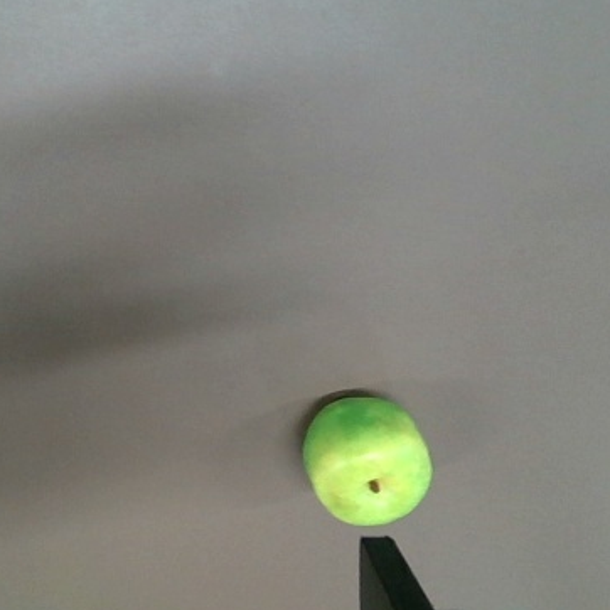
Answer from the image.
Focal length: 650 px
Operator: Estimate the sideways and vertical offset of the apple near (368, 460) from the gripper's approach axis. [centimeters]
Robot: Shift 11.1 centimeters to the right and 6.1 centimeters down.
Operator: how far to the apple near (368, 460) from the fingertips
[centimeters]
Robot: I estimate 27.0 centimeters.
